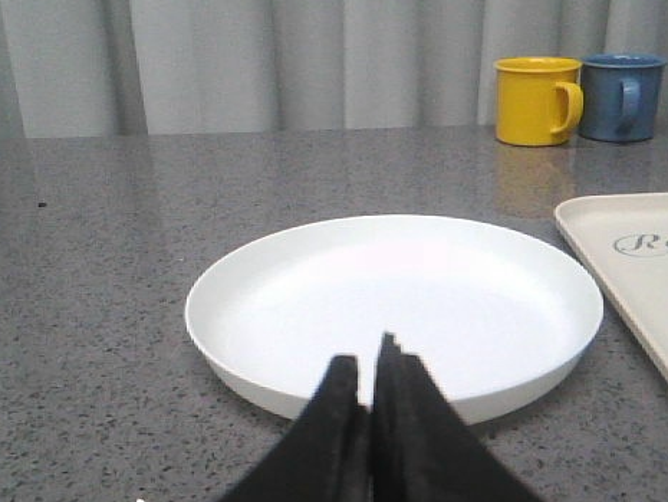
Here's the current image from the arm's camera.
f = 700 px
delta depth the point at (420, 45) vs the point at (556, 402) (centimeters)? Number only.
42.5
Which object lies further away from the lens, the point at (186, 420) or the point at (415, 343)?
point at (415, 343)
Give an estimate of the distance between the point at (382, 278) and the point at (246, 240). In centimeters, please. Number only.
10.7
Along the viewing direction, how far away is the point at (382, 278) (centimeters)? Number only.
38.1
Estimate the camera's range to the point at (641, 347). In centimeters, please. Number only.
30.1
camera to the point at (246, 240) distance pls
In centimeters, please. Number only.
44.7
